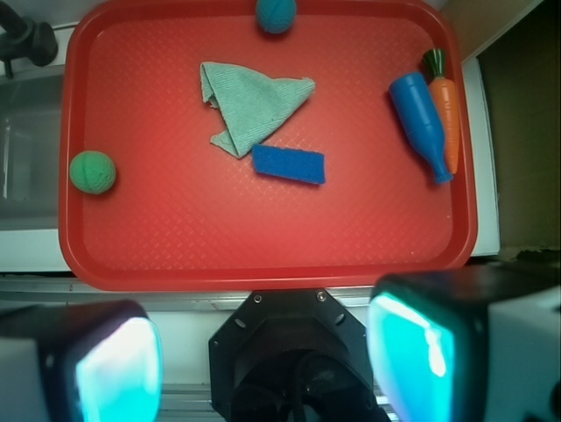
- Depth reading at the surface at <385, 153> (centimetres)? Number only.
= 30.0
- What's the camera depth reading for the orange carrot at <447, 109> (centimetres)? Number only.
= 28.4
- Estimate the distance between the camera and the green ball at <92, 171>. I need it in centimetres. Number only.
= 26.5
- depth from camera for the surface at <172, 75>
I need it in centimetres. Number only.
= 30.2
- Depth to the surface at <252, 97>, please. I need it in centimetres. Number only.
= 29.5
